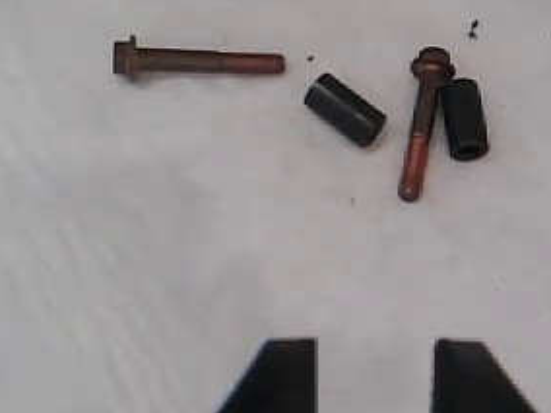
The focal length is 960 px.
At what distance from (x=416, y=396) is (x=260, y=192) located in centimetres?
10.8

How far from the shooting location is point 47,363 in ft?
1.220

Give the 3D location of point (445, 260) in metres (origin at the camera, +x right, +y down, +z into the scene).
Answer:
(0.072, 0.023, 0.403)

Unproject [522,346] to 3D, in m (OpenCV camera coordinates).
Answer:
(0.100, 0.057, 0.386)

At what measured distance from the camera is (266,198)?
0.411 m

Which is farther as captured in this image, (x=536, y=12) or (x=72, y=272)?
(x=536, y=12)

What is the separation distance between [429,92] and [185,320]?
0.150m

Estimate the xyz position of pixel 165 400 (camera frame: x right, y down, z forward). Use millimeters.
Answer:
(-40, 72, 367)

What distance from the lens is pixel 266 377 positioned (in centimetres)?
10.4

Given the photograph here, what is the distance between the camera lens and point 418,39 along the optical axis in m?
0.460

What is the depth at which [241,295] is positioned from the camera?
38.9cm

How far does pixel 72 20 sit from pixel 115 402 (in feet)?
0.597

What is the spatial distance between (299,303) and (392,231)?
53 mm

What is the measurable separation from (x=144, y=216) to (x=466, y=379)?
0.311 metres

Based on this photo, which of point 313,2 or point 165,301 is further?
point 313,2

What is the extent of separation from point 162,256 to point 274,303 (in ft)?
0.163

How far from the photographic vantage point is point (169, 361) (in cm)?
37.5

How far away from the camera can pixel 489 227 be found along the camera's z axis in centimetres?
41.1

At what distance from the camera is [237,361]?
1.234 feet

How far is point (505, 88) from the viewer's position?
1.474ft
